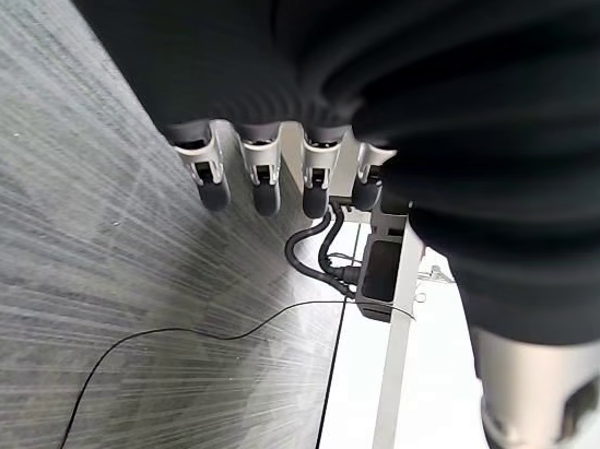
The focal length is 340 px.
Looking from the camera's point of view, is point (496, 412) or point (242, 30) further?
point (496, 412)

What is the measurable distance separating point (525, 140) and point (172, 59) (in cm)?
7.3

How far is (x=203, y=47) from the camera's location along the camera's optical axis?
0.249ft

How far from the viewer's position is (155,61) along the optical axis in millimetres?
80

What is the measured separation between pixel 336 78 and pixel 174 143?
0.257 feet

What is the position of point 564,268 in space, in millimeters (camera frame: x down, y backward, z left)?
(8, -59, -48)

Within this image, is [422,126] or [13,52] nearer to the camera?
[422,126]

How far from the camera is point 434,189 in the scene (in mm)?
66

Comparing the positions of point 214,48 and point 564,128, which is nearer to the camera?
point 564,128

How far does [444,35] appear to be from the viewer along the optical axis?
0.189 ft

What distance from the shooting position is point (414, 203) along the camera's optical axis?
75 millimetres

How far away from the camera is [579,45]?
1.95 inches

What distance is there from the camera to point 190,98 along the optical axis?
8.9 centimetres

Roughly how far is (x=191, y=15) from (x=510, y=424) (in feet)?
0.478

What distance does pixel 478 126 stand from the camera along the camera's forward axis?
59 millimetres

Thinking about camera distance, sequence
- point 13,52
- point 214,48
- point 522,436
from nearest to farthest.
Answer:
point 214,48 < point 522,436 < point 13,52

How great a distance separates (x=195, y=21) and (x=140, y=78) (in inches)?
0.85

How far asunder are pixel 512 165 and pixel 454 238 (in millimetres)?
18

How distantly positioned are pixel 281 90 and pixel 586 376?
0.098 meters

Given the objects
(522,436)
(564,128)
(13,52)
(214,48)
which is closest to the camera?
(564,128)

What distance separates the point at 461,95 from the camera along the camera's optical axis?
0.193ft

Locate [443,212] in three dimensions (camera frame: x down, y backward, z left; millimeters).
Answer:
(-3, -69, -29)

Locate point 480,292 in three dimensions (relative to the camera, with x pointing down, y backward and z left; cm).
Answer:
(1.5, -7.2, -4.0)
